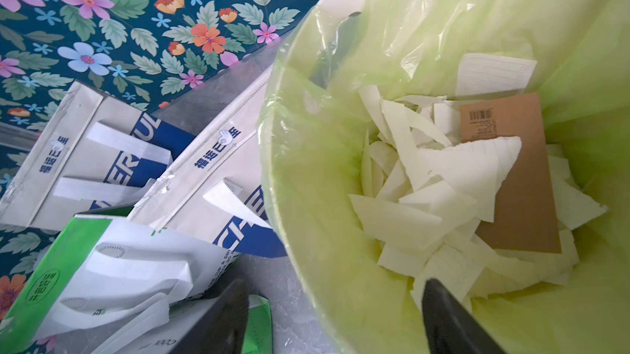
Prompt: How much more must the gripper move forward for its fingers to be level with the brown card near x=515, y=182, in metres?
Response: 0.14 metres

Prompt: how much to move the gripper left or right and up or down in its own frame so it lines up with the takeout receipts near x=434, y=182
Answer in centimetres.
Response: right 11 centimetres, down 5 centimetres

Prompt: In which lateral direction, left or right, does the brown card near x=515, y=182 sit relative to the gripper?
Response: right

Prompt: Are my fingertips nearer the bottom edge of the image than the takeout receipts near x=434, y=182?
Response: yes

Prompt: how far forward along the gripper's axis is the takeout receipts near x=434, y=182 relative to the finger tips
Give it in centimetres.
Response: 16 centimetres

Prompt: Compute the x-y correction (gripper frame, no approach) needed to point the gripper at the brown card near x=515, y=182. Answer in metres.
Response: right 0.18 metres, down 0.05 metres

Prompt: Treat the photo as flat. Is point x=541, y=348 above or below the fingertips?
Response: below

